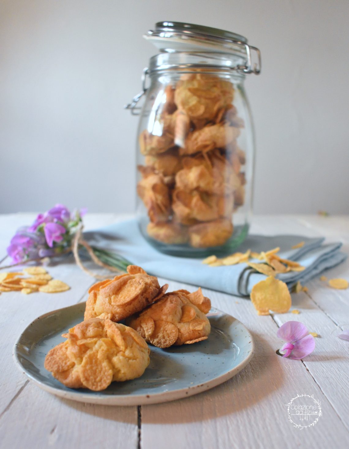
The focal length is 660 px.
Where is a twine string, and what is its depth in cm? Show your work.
Pixel: (91, 254)
Edges: (74, 236), (106, 277)
Size in the image = sqrt((106 - 74)^2 + (277 - 236)^2) = 52 px
Actual size ≈ 4.9 cm
Distance = focal length * actual size / size in the image = 660 * 4.9 / 52 = 62.2 cm
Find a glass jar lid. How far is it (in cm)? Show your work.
Pixel: (203, 42)
Edges: (148, 30), (260, 55)
Size in the image = sqrt((260 - 148)^2 + (55 - 30)^2) = 115 px
Actual size ≈ 10.0 cm
Distance = focal length * actual size / size in the image = 660 * 10.0 / 115 = 57.4 cm
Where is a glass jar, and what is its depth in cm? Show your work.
Pixel: (196, 142)
Edges: (193, 255), (198, 25)
Size in the image = sqrt((198 - 193)^2 + (255 - 25)^2) = 230 px
Actual size ≈ 20.9 cm
Distance = focal length * actual size / size in the image = 660 * 20.9 / 230 = 60.0 cm
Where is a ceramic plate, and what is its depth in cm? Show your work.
Pixel: (161, 369)
Edges: (14, 356), (247, 362)
Size in the image = sqrt((247 - 14)^2 + (362 - 356)^2) = 233 px
Actual size ≈ 14.9 cm
Distance = focal length * actual size / size in the image = 660 * 14.9 / 233 = 42.2 cm
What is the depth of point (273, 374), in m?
0.426
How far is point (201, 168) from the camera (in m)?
0.587
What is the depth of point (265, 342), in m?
0.466
